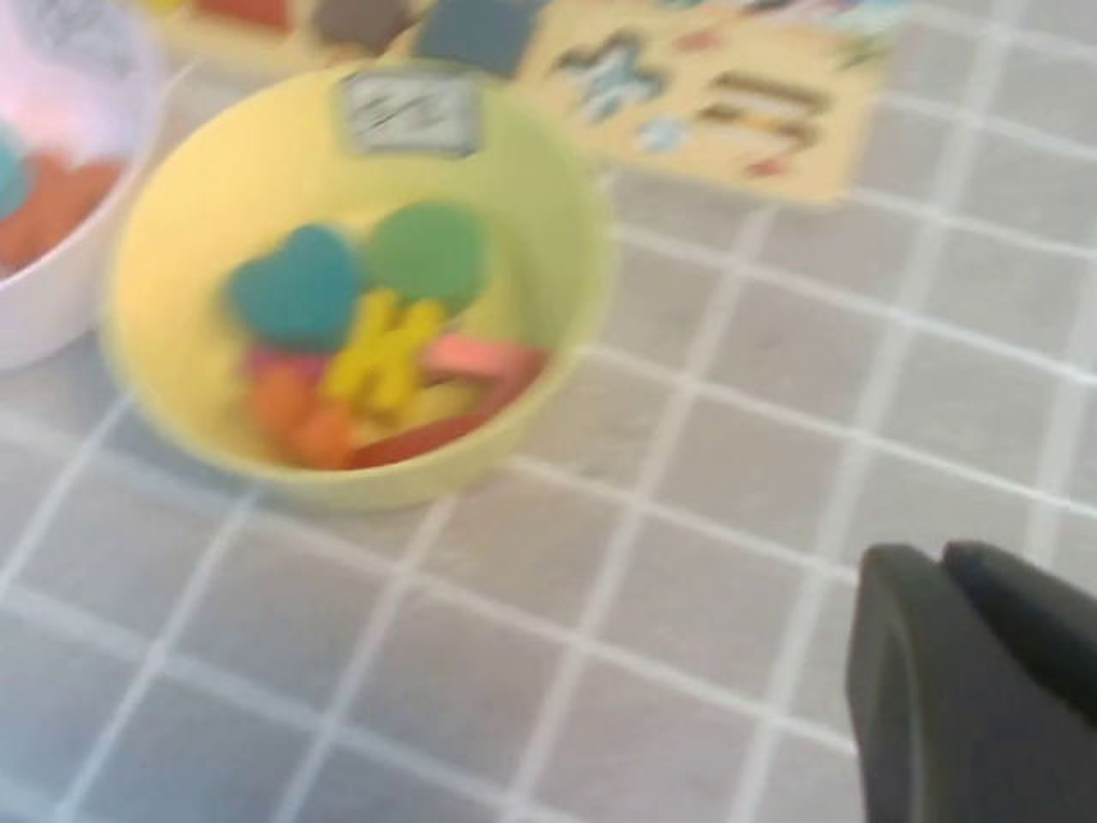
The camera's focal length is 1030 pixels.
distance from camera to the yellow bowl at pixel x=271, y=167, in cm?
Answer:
about 29.3 cm
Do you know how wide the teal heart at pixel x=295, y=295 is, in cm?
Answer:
about 3.4 cm
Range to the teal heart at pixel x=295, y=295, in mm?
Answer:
about 273 mm
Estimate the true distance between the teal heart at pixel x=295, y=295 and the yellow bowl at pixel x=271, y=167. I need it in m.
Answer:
about 0.045 m
